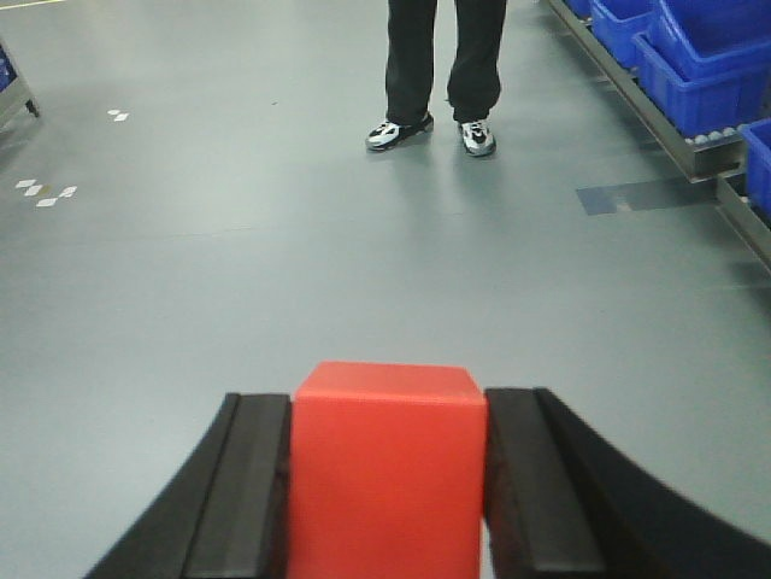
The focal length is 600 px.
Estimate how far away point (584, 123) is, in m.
2.09
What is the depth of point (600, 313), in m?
1.42
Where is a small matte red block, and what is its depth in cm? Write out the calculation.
Pixel: (389, 437)
Endpoints: (290, 469), (481, 475)
Size in pixels = sqrt((481 - 290)^2 + (475 - 469)^2) = 191 px
True size ≈ 3.5 cm
Distance = focal length * true size / size in pixels = 600 * 3.5 / 191 = 11.0 cm
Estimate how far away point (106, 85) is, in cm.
291.2
